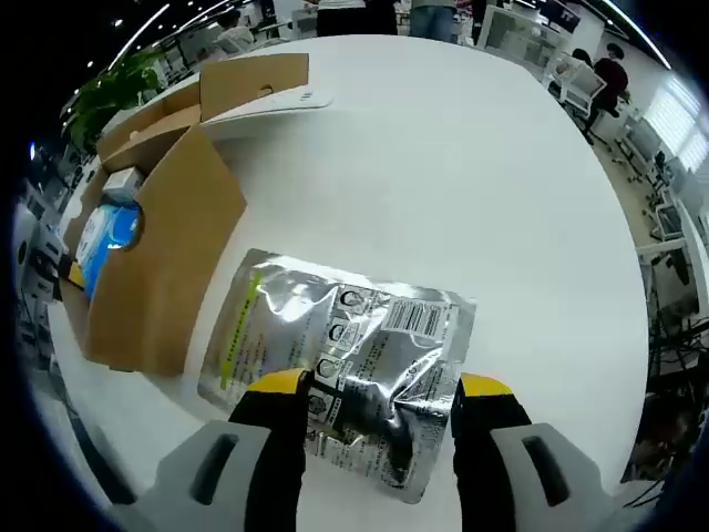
* **depth reading for the counter near (x=476, y=177):** 7.2 inches
* **the spot at pixel (x=474, y=205) depth (from camera):** 6.7 inches
* **closest between the spot at pixel (x=527, y=101) and the spot at pixel (x=390, y=262):** the spot at pixel (x=390, y=262)
